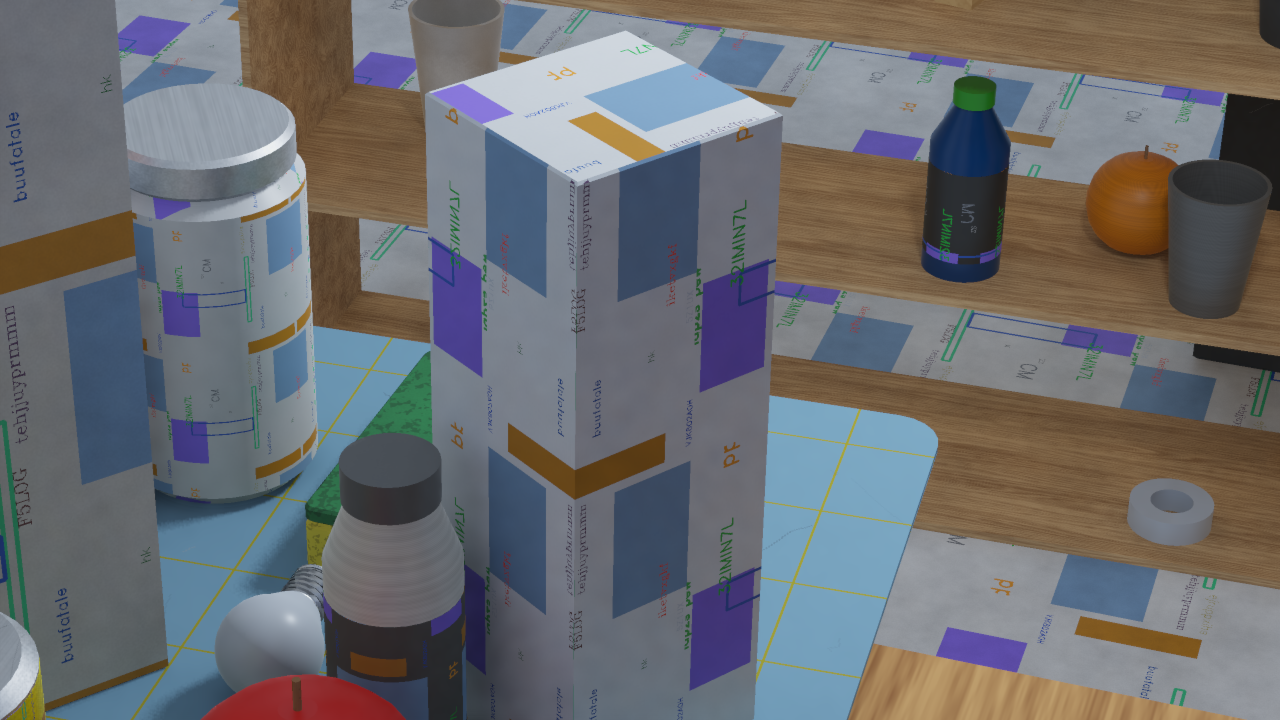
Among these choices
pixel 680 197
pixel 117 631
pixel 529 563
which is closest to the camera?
pixel 680 197

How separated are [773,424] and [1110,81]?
1.850 meters

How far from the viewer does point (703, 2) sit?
6.666 feet

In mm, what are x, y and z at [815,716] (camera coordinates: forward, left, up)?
(929, -56, -114)

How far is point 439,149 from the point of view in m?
0.828

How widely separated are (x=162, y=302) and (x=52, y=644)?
131 mm

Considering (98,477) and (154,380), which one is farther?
(154,380)

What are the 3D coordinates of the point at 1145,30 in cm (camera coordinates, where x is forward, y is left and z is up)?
(200.4, -34.9, 22.8)

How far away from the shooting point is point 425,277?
2.493 meters

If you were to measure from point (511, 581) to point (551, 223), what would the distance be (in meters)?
0.132

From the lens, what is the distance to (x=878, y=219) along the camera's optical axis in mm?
2171

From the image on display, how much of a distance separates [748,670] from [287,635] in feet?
0.477

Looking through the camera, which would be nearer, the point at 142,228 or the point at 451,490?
the point at 451,490

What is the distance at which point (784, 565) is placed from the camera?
3.288 ft

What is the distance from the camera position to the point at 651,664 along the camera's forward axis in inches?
34.73

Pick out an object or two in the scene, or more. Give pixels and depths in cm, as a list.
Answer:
- jar [222,290]: 97.9 cm
- bottle [396,580]: 84.9 cm

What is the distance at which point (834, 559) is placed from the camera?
3.300ft

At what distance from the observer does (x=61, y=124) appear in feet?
2.732
